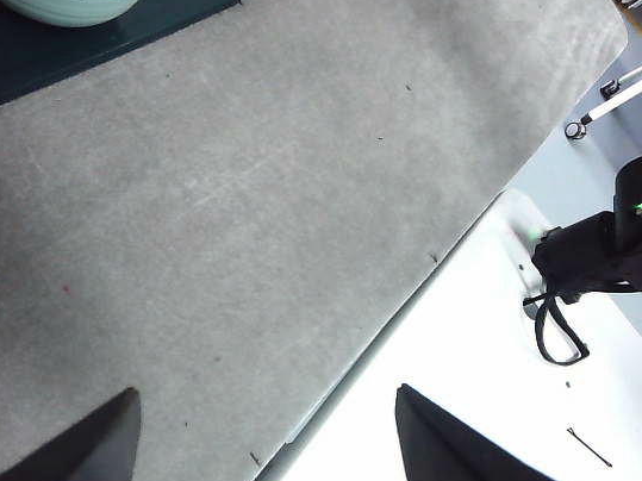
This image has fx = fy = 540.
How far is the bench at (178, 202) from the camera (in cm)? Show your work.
Physical span ≈ 25.4 cm
Endpoints: (45, 89), (357, 355)
Span in pixels = sqrt((357 - 45)^2 + (355 - 89)^2) = 410 px
Depth = focal length * physical span / span in pixels = 540 * 25.4 / 410 = 33.5 cm
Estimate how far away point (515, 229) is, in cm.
49.2
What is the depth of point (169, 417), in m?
0.29
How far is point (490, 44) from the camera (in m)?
0.57
